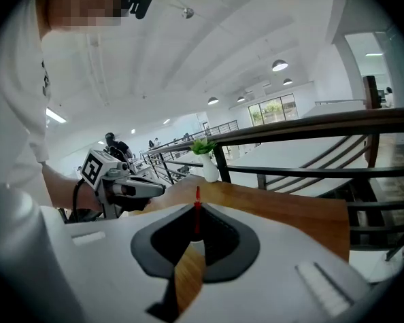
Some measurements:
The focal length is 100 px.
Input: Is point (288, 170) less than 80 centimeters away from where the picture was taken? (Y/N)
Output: Y
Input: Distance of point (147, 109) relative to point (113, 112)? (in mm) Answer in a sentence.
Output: The Euclidean distance from point (113, 112) to point (147, 109) measures 1554 millimeters.
